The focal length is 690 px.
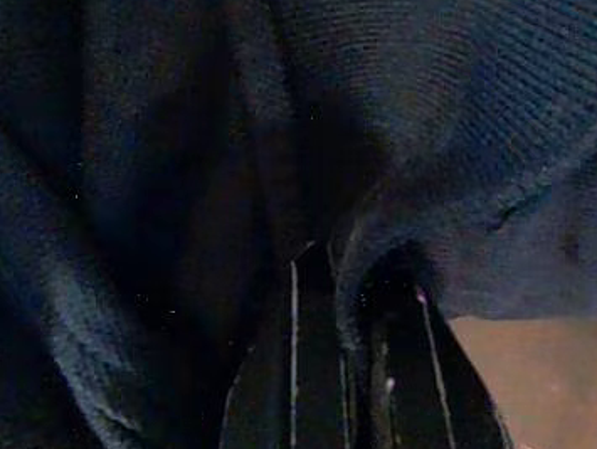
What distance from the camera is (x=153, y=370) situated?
8.1cm

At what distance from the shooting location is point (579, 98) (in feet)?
0.201

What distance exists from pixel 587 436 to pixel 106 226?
19.6 centimetres

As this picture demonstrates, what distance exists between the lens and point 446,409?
7.0cm

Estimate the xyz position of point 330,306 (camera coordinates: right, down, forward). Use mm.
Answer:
(3, 9, 77)

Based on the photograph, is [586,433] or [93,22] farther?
[586,433]

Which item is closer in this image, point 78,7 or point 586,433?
point 78,7

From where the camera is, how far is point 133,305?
3.25 inches

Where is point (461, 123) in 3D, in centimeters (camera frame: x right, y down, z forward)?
(1.7, -1.1, 7.2)

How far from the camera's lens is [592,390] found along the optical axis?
8.56 inches

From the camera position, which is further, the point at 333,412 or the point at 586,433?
the point at 586,433

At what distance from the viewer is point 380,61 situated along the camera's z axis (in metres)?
0.083

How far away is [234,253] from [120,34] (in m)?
0.033

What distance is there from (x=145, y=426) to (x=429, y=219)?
39 millimetres

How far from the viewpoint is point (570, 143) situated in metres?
0.062

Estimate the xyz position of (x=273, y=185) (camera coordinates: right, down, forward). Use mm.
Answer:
(-4, -5, 96)

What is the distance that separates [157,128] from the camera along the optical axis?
0.288 ft

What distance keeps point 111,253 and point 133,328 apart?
0.011 meters

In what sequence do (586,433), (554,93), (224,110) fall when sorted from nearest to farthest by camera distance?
(554,93) < (224,110) < (586,433)

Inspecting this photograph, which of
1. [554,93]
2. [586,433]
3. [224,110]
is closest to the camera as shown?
[554,93]

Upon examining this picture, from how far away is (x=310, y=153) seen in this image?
0.095 metres

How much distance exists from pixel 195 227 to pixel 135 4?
0.030m
